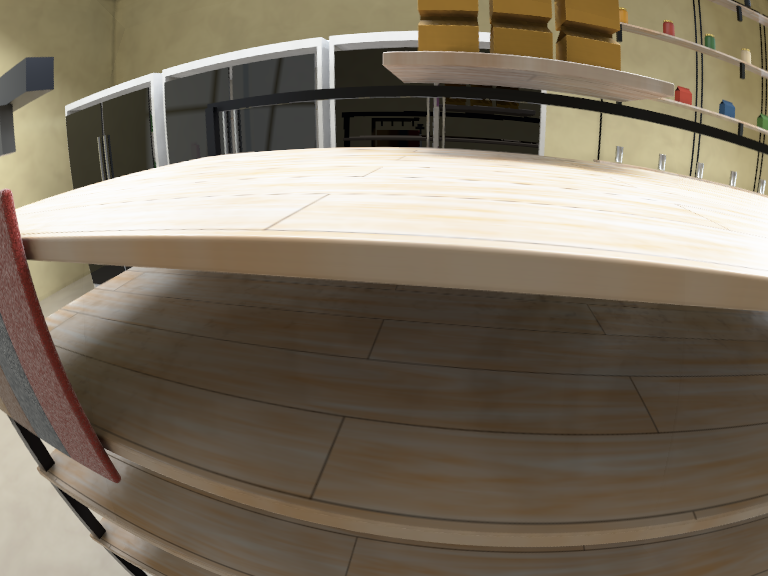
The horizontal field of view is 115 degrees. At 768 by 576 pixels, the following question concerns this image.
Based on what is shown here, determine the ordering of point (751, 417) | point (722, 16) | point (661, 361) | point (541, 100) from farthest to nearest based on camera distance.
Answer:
point (722, 16)
point (541, 100)
point (661, 361)
point (751, 417)

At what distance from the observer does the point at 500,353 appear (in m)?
0.624

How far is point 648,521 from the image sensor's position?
293 millimetres

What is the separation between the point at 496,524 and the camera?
0.328m

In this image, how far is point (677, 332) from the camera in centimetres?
65.3

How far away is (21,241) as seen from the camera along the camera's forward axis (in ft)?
0.920

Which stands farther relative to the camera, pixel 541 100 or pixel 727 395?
pixel 541 100

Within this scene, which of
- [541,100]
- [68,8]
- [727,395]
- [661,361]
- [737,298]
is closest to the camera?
[737,298]

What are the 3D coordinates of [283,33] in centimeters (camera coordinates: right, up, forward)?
(-110.8, 280.6, 348.2)

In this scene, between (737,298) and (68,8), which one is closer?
(737,298)

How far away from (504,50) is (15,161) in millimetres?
4987

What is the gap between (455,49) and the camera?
0.947 m

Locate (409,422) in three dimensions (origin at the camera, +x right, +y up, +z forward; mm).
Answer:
(33, -176, 479)

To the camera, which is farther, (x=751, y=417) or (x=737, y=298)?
(x=751, y=417)

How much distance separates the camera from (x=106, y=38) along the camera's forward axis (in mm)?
3590

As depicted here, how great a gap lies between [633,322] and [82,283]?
545.1 cm

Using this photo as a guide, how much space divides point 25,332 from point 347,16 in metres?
4.168

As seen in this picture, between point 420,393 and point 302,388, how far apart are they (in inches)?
6.80

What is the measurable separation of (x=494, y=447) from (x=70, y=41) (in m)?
5.975

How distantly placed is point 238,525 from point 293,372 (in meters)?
0.375

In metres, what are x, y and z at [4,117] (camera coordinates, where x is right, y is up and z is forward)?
(-0.440, 0.198, 0.254)

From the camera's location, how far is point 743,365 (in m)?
0.516

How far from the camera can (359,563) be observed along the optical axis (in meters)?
0.567
